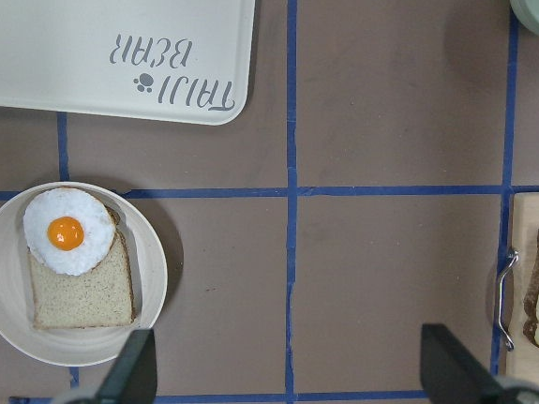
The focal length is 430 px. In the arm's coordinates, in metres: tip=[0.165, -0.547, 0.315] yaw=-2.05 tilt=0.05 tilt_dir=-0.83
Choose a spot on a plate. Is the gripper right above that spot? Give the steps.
Plate: pixel (2, 275)
Going straight down, the gripper lands at: (260, 217)
Offset right in the image ≈ -0.280 m
Offset up in the image ≈ -0.055 m
Image right, in the arm's axes = (cos(yaw), sin(yaw)) = (cos(-2.05), sin(-2.05)) = (-0.461, -0.887)
Image up, in the arm's axes = (-sin(yaw), cos(yaw)) = (0.887, -0.461)
Move = offset right × image right + offset up × image up = -0.280 × (-0.461, -0.887) + (-0.055) × (0.887, -0.461) = (0.080, 0.274) m
New position = tip + move = (0.165, -0.547) + (0.080, 0.274) = (0.245, -0.273) m
Length of the move = √(0.080² + 0.274²) = 0.285 m
Lined up (within 0.02 m)? 0.285 ≥ 0.02, so no
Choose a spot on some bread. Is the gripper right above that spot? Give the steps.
Bread: pixel (94, 298)
Going straight down, the gripper lands at: (260, 217)
Offset right in the image ≈ -0.179 m
Offset up in the image ≈ -0.081 m
Image right, in the arm's axes = (cos(yaw), sin(yaw)) = (cos(-2.05), sin(-2.05)) = (-0.461, -0.887)
Image up, in the arm's axes = (-sin(yaw), cos(yaw)) = (0.887, -0.461)
Move = offset right × image right + offset up × image up = -0.179 × (-0.461, -0.887) + (-0.081) × (0.887, -0.461) = (0.011, 0.196) m
New position = tip + move = (0.165, -0.547) + (0.011, 0.196) = (0.176, -0.351) m
Length of the move = √(0.011² + 0.196²) = 0.196 m
Lined up (within 0.02 m)? 0.196 ≥ 0.02, so no
